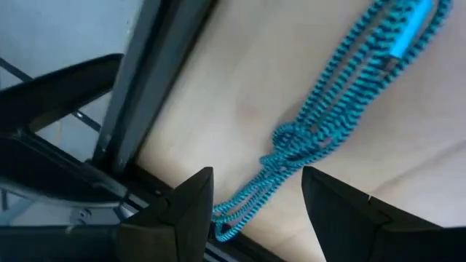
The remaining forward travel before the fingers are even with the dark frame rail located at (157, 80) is 13 mm.
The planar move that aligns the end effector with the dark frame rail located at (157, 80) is 46 mm to the left and 41 mm up.
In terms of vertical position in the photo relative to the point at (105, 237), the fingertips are further up.
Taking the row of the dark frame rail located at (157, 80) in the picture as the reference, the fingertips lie below it.
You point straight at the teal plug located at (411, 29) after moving 45 mm to the right and 61 mm up.
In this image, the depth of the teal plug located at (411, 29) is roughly 73 mm.
